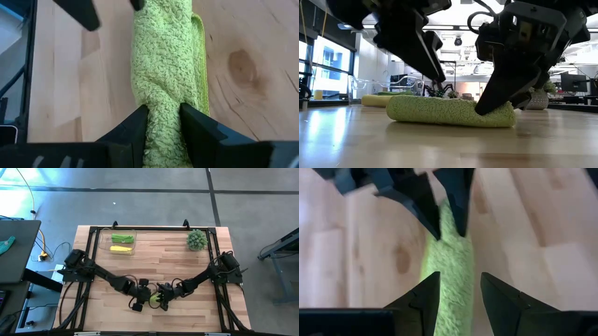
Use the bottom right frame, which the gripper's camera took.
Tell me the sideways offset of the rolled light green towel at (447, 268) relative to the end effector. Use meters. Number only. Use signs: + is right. -0.012
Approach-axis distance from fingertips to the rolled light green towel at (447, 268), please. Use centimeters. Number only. 2.3
